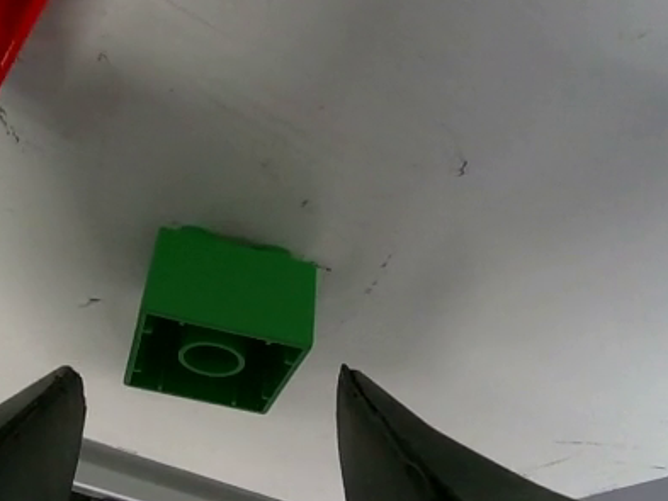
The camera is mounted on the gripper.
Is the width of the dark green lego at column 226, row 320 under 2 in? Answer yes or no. yes
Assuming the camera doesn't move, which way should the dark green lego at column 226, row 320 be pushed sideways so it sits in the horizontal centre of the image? right
